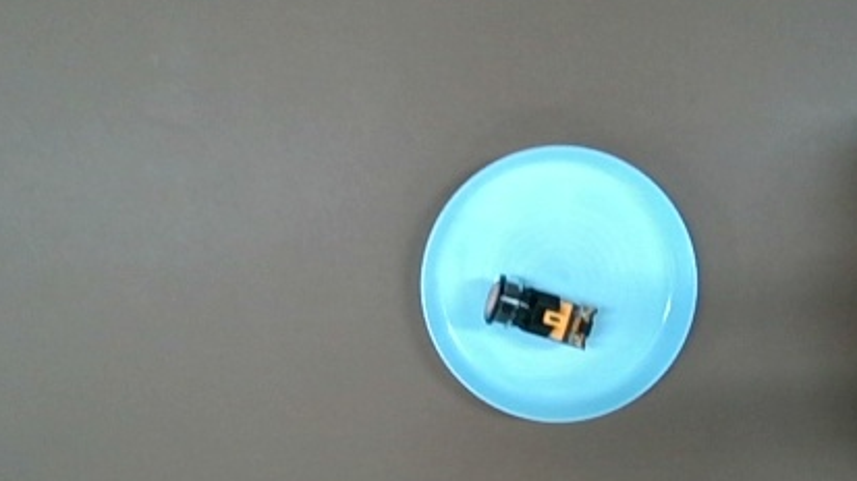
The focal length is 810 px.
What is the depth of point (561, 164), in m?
0.55
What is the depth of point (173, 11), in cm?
54.8
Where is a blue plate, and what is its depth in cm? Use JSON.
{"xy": [569, 220], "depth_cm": 55.3}
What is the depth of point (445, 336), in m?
0.55
